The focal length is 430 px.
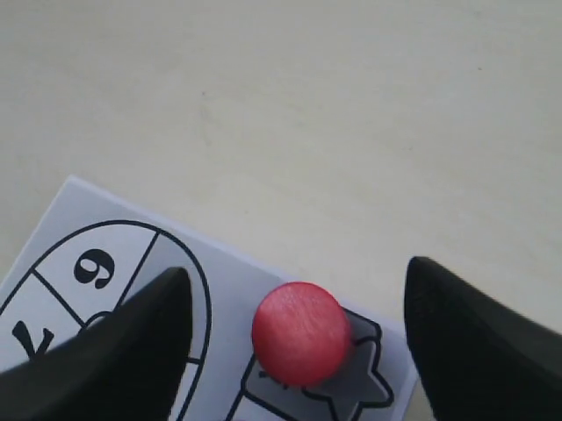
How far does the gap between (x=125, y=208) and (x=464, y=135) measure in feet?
0.603

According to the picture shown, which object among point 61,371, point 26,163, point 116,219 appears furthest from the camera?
point 26,163

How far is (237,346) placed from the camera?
202mm

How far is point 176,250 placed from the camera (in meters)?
0.225

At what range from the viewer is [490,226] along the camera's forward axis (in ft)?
0.662

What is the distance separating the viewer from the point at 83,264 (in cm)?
23.2

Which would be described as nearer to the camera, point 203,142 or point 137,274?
point 137,274

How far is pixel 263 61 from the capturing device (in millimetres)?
262

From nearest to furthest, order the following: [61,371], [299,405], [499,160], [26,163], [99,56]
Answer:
[61,371]
[299,405]
[499,160]
[26,163]
[99,56]

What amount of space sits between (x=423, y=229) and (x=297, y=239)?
0.061 m

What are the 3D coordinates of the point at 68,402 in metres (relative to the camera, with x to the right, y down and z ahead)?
(-0.027, 0.027, 0.057)

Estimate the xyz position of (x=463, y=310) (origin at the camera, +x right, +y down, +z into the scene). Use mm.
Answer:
(36, 23, 86)

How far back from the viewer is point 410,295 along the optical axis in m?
0.110

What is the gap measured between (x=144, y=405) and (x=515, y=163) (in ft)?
0.645

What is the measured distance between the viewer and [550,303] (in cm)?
18.6

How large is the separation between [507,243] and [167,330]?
0.163 meters

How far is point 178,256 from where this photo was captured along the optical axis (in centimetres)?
22.4

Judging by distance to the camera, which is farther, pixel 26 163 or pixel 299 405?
pixel 26 163

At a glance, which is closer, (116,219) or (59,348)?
(59,348)

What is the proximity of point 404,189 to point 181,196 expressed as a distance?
118 millimetres

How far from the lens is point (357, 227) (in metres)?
0.213

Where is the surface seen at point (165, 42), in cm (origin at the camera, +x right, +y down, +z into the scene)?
(-7.4, -9.8, 28.2)
